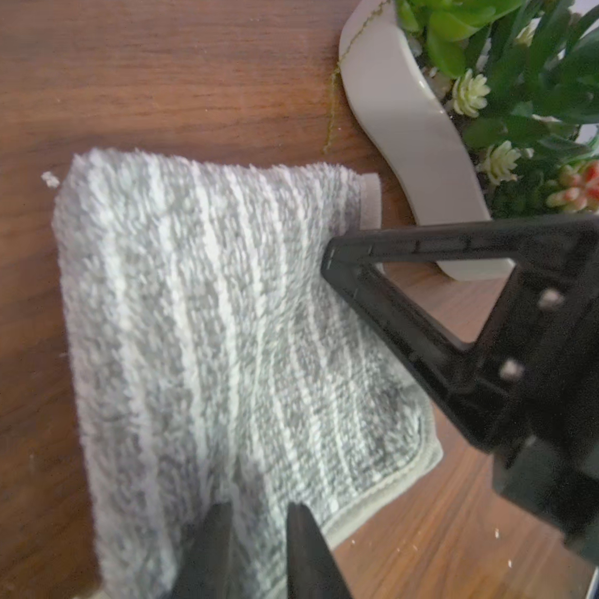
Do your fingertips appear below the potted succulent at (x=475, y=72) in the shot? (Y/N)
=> Y.
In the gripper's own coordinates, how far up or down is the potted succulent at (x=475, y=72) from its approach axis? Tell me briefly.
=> Move 10.0 cm up.
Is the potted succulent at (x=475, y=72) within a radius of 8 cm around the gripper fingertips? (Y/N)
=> N
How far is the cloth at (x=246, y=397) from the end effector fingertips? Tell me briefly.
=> Looks like 2.8 cm.
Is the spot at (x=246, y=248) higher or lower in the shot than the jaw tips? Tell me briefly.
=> The spot at (x=246, y=248) is higher in the shot.
